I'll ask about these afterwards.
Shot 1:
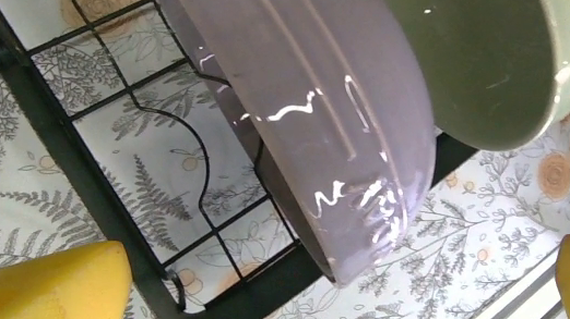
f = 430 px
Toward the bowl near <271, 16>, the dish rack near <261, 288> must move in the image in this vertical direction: up.
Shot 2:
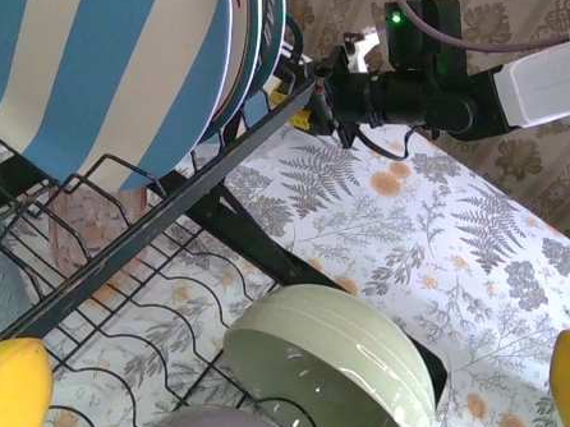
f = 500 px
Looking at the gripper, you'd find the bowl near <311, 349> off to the right in this shot.
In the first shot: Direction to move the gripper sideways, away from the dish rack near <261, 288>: right.
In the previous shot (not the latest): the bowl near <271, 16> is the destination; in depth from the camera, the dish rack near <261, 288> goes closer
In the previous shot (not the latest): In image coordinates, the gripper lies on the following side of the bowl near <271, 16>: right.
